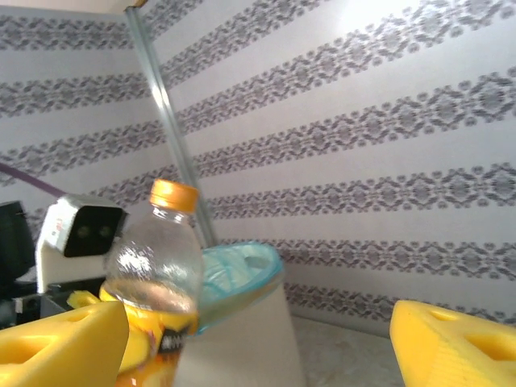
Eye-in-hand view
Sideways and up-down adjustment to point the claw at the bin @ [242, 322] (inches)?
The move is 0.9 inches to the left and 12.0 inches down.

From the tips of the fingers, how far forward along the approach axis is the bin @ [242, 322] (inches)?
Around 11.0 inches forward.

